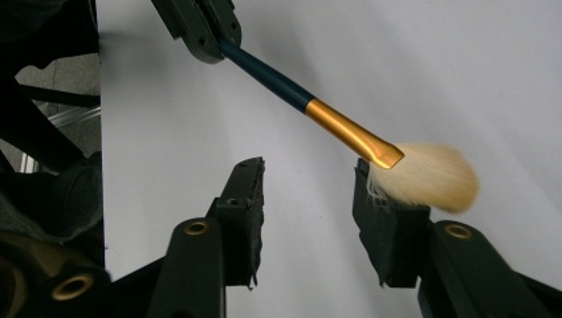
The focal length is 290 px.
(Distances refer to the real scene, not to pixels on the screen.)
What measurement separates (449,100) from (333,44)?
0.341 ft

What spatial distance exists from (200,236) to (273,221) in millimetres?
127

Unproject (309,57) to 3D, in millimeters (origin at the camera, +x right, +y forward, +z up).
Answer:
(25, 247, 87)

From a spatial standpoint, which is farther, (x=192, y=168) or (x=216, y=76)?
(x=216, y=76)

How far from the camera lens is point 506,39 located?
0.695ft

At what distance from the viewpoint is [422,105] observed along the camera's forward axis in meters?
0.20

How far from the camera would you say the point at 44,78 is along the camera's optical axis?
1.33 metres

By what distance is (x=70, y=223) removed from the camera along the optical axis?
1.019 feet

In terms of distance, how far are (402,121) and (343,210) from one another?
7.6cm

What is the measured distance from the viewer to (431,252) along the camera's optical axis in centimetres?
6.7

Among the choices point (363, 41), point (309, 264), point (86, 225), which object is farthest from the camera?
point (86, 225)

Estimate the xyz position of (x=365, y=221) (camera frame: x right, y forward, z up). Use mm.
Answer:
(26, 90, -20)

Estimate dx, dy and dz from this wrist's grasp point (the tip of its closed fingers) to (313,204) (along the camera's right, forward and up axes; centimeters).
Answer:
(1.3, 7.7, -2.4)

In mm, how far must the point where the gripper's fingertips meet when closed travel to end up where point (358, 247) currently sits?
84

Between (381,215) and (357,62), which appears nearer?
(381,215)

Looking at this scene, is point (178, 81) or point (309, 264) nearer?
point (309, 264)

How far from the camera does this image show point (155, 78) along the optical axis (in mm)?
278

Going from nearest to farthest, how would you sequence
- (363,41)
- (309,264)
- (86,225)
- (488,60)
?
1. (309,264)
2. (488,60)
3. (363,41)
4. (86,225)

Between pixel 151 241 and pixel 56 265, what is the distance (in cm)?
15.4

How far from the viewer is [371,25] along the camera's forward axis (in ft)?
0.81

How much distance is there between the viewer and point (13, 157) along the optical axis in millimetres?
1039

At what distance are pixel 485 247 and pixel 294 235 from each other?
0.427ft

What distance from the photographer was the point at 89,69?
50.24 inches

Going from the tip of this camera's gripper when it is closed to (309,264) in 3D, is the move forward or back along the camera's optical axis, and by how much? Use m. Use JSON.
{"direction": "forward", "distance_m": 0.062}

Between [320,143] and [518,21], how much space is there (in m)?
0.18

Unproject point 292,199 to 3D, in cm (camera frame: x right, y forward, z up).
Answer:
(0.8, 19.4, -2.7)

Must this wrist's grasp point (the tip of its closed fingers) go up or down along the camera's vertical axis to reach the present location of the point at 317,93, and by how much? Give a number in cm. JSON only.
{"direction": "up", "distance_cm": 5.8}
